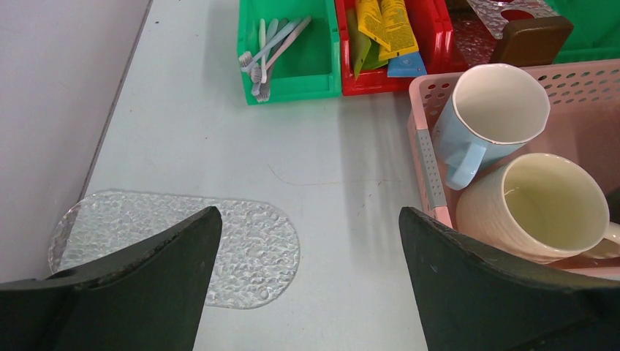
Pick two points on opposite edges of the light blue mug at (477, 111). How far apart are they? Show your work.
Physical span ≈ 7.9 cm
Edge pixels: (457, 83), (508, 154)
Span in pixels = √((508 − 457)² + (154 − 83)²) = 87 px
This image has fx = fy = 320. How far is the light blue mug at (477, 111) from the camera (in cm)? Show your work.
Distance from the camera = focal length × physical span ÷ span in pixels = 320 × 7.9 ÷ 87 = 29.1 cm
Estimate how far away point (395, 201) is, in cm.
36.5
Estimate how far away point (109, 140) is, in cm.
42.1
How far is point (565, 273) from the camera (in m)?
0.07
